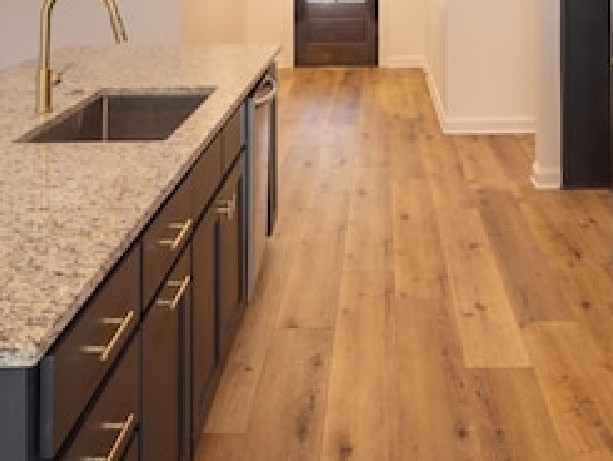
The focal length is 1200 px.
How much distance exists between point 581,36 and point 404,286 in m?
2.17

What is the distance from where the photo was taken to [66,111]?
11.3 ft

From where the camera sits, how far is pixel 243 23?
13259 mm

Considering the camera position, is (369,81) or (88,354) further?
(369,81)

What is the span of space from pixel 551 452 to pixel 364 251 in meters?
2.31

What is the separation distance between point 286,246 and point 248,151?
4.06ft

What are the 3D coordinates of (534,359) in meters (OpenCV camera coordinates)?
(0.75, 0.42, 3.90)

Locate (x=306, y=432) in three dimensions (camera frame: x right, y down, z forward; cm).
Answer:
(0, 56, 336)

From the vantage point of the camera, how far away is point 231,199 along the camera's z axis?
3.79 m

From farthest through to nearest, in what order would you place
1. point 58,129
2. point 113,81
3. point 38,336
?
point 113,81 > point 58,129 > point 38,336

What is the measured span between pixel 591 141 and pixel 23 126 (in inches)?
159

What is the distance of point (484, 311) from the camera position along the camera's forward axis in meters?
4.45

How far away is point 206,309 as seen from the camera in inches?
125

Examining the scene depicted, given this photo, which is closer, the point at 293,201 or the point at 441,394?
the point at 441,394

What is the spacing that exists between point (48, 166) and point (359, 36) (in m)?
11.4

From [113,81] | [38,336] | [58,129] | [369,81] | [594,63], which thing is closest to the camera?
[38,336]

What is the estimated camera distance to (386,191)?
265 inches

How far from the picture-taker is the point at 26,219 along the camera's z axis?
6.88 feet

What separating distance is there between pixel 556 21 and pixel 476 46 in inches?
75.3

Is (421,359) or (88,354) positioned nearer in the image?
(88,354)

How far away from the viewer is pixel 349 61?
45.2ft

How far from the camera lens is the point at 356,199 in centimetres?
655

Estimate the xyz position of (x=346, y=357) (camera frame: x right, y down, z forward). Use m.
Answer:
(0.14, 0.42, 3.99)
